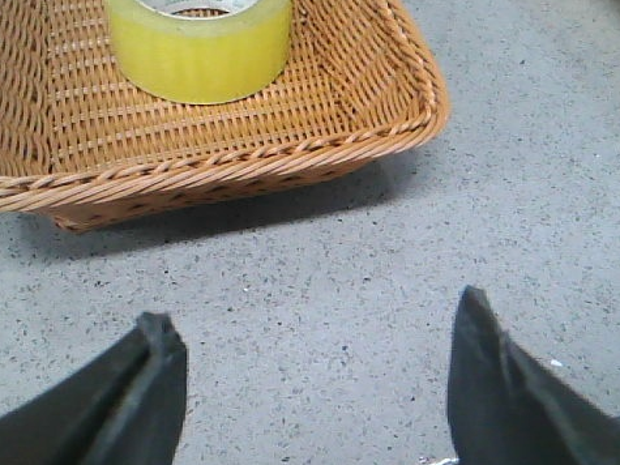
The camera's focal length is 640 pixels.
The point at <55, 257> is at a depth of 336 millimeters.
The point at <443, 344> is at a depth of 317 millimeters.
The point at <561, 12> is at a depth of 485 millimeters.
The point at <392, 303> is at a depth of 329 millimeters.
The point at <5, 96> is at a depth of 345 millimeters.
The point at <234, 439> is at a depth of 286 millimeters.
